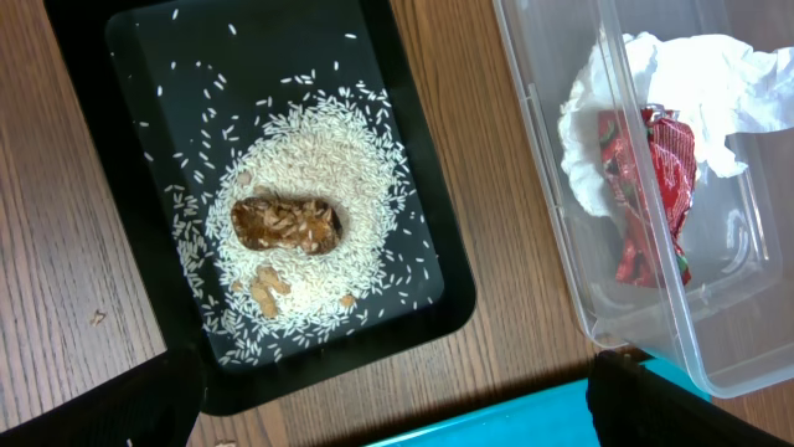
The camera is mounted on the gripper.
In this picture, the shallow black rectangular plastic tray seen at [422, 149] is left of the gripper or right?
Right.
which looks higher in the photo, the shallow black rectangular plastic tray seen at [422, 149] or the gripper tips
The shallow black rectangular plastic tray seen at [422, 149].
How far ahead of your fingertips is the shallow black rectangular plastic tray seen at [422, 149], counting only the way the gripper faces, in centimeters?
Approximately 19.5 centimeters.
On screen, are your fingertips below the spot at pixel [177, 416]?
No.
